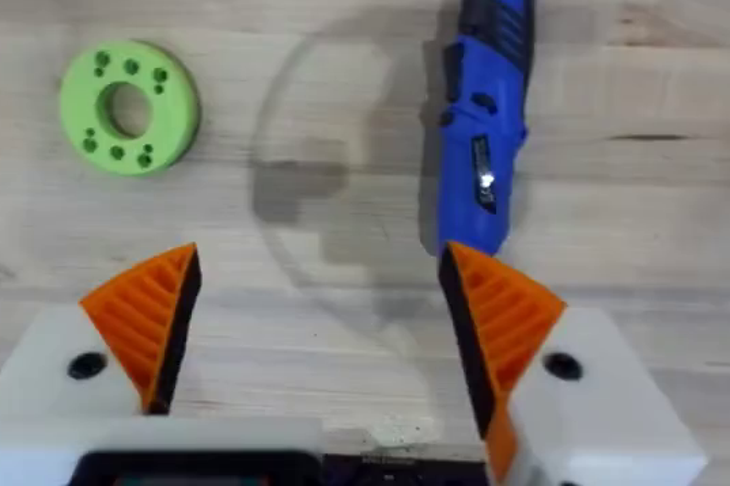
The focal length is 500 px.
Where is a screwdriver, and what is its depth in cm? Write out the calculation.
Position in the image: (481, 126)
Endpoints: (439, 123), (526, 130)
Span in pixels = sqrt((526 - 439)^2 + (130 - 123)^2) = 87 px
True span: about 5.3 cm
Distance from the camera = focal length * true span / span in pixels = 500 * 5.3 / 87 = 30.5 cm
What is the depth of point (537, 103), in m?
0.338
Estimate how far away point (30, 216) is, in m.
0.376
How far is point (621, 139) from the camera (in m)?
0.342
